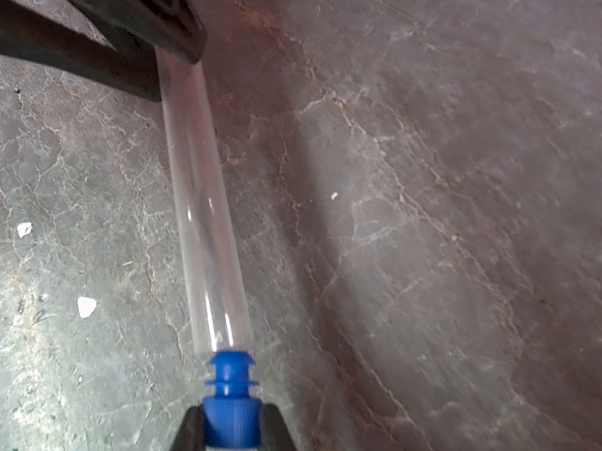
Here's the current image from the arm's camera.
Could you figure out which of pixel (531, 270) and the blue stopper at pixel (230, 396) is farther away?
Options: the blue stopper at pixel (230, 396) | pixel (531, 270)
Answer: pixel (531, 270)
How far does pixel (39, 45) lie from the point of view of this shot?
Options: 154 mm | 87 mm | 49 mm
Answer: 87 mm
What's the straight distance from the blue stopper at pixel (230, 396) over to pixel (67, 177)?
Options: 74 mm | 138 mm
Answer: 138 mm
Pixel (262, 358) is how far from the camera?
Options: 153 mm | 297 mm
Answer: 153 mm
